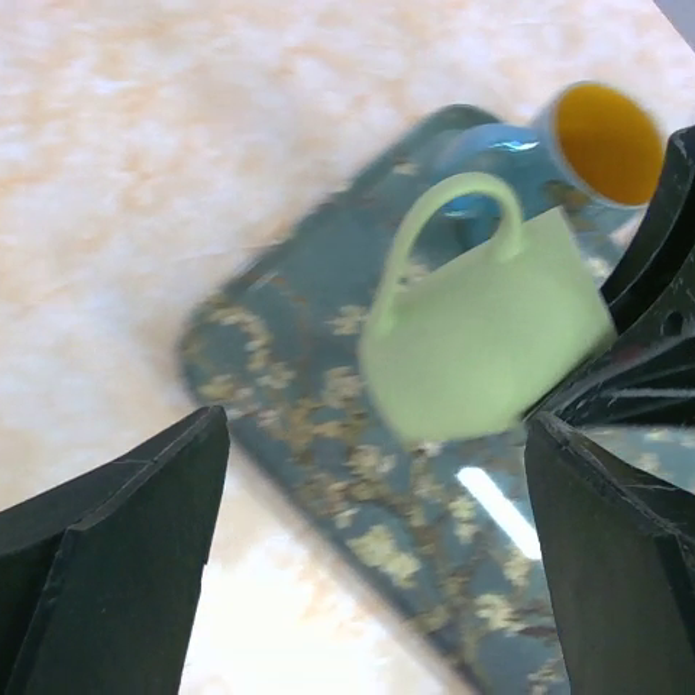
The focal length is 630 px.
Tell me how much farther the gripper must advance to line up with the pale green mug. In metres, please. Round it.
In the gripper's forward direction, the gap from the tips to the pale green mug measures 0.08 m.
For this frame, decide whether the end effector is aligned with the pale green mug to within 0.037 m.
No.
